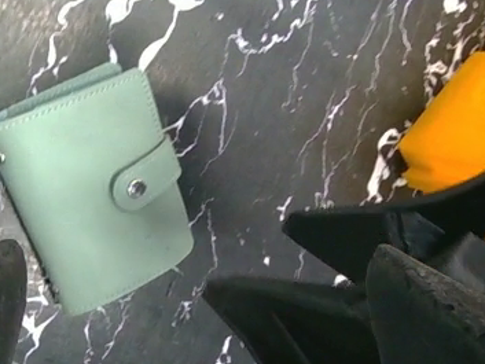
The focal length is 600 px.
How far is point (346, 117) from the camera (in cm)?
38.5
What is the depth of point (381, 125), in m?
0.404
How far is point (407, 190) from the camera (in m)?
0.434
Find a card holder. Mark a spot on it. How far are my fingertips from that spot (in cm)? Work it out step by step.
Where the fingertips would meet: pixel (194, 256), depth ≈ 14.9 cm
Card holder: pixel (79, 142), depth ≈ 27.0 cm
Forward = object depth − fingertip depth = 27.0 − 14.9 = 12.1 cm
Right of the fingertips ≈ -5.4 cm
Down from the fingertips ≈ -3.8 cm
Total distance = √(forward² + right² + down²) = √(12.1² + (-5.4)² + (-3.8)²) = 13.8 cm
